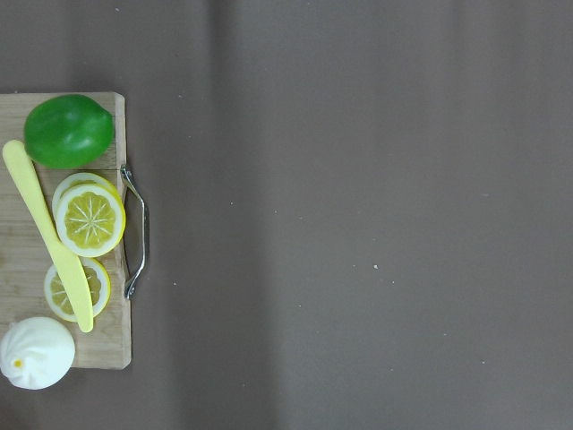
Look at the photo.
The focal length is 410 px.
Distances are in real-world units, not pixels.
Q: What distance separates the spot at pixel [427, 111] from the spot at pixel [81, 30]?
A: 30.5 cm.
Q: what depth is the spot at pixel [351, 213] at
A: 35.4 cm.
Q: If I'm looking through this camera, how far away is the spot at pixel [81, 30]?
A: 35.9 cm.
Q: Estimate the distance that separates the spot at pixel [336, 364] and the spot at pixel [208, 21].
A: 31.6 cm.
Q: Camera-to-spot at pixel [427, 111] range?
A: 34.3 cm.
